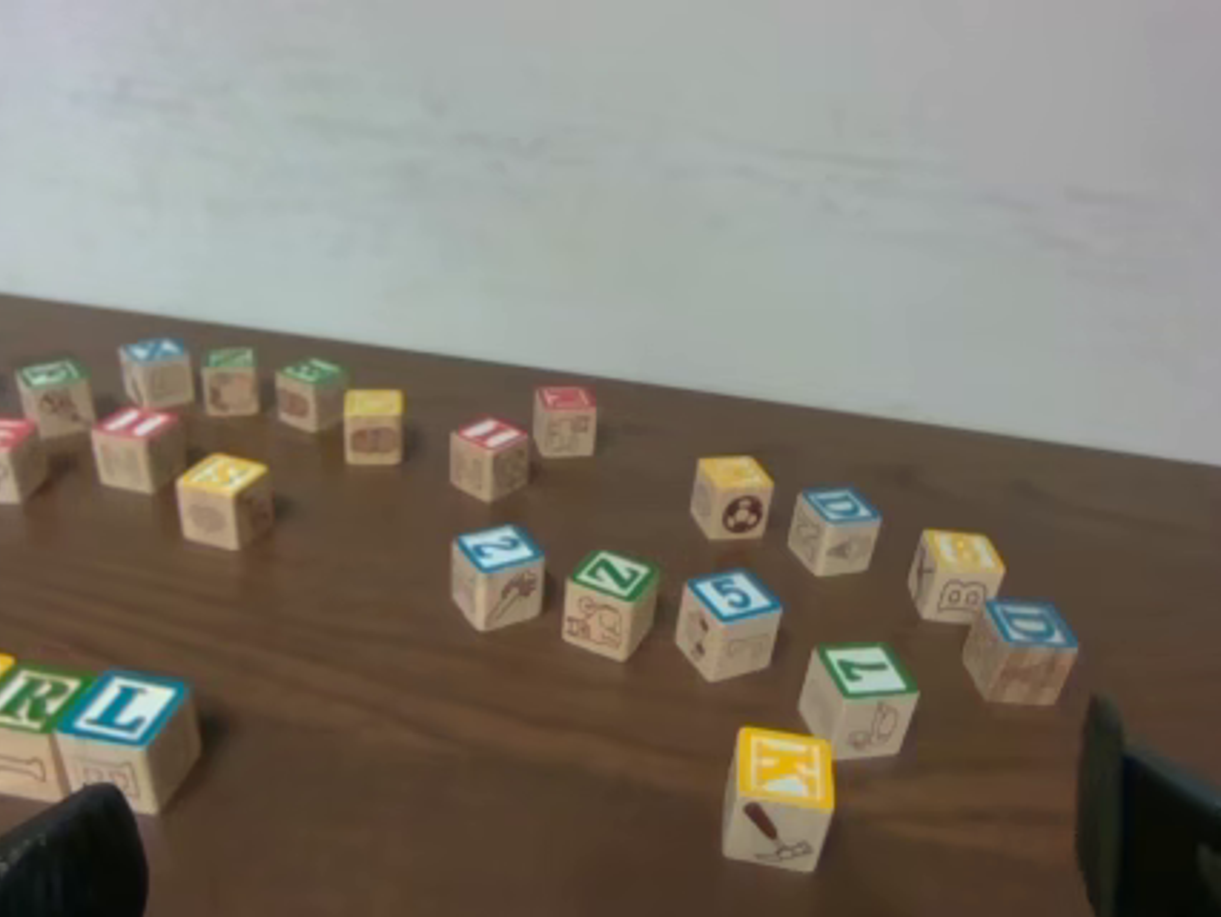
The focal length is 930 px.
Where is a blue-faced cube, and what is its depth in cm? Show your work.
Position in the image: (1018, 640)
Endpoints: (1020, 603), (1020, 703)
Span in pixels = 703 - 603 = 100 px
Actual span: about 4.0 cm
Depth = focal length * actual span / span in pixels = 930 * 4.0 / 100 = 37.2 cm
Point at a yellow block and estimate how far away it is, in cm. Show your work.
Position in the image: (783, 760)
Endpoints: (737, 760), (830, 776)
Span in pixels = sqrt((830 - 737)^2 + (776 - 760)^2) = 94 px
Actual span: about 3.0 cm
Depth = focal length * actual span / span in pixels = 930 * 3.0 / 94 = 29.7 cm
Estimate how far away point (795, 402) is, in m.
0.618
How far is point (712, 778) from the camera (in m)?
0.329
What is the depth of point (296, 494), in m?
0.470
